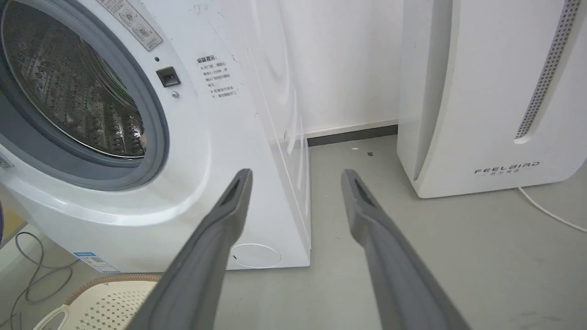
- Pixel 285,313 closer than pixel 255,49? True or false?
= False
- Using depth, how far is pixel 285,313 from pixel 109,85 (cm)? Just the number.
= 66.9
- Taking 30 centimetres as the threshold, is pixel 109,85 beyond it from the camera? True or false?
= True
